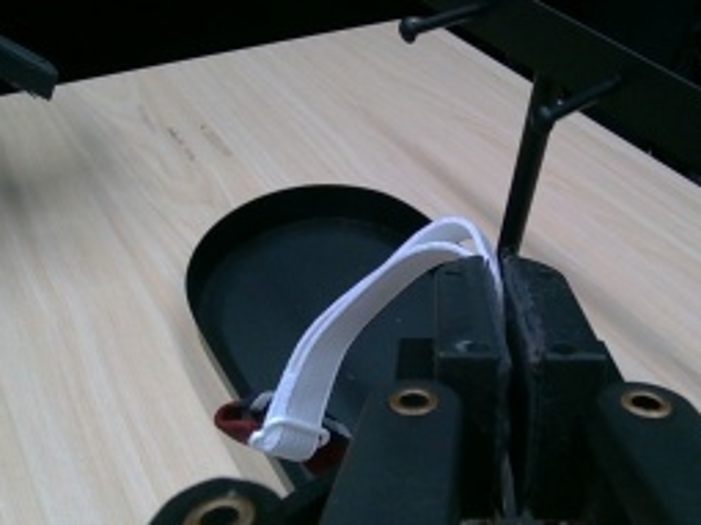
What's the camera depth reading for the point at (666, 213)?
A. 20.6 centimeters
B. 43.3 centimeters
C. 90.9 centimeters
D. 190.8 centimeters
B.
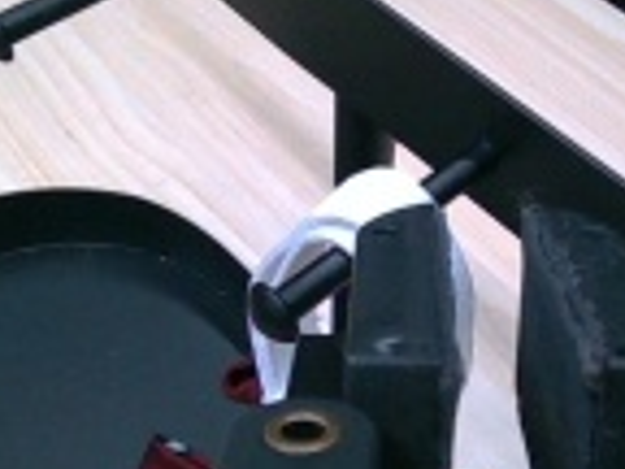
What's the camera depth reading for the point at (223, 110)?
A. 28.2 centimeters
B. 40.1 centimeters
B.
